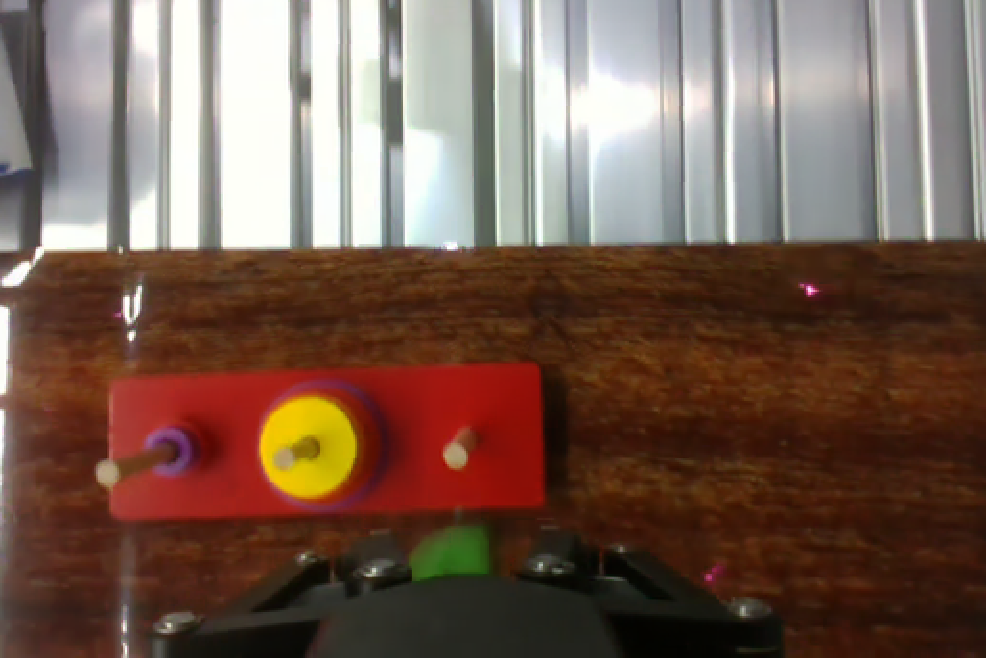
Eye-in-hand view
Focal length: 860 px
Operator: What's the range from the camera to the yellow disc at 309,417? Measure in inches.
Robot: 12.6 in.
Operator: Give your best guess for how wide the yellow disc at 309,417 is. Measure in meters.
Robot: 0.037 m.
